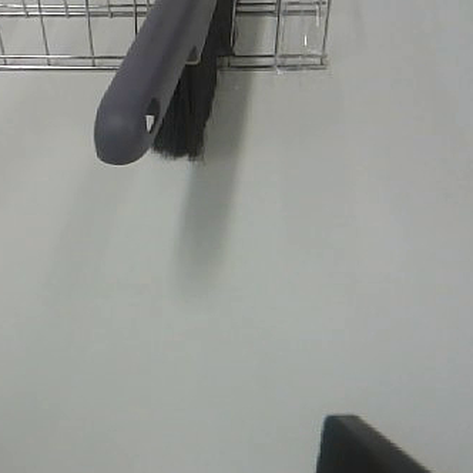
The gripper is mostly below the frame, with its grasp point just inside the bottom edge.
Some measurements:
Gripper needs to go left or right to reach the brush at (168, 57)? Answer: right
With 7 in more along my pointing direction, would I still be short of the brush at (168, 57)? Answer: yes
